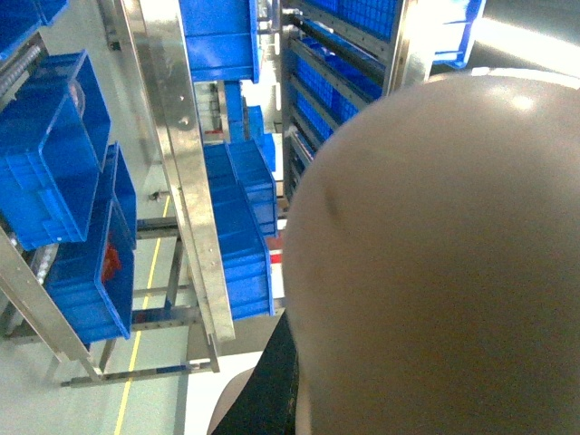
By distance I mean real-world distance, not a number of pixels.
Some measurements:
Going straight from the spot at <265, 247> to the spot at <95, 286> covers 57.3 cm.
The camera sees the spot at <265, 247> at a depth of 120.2 cm.
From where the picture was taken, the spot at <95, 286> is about 119.7 cm away.
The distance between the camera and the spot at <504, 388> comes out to 5.1 cm.
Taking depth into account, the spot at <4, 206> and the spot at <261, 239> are 72.0 cm apart.
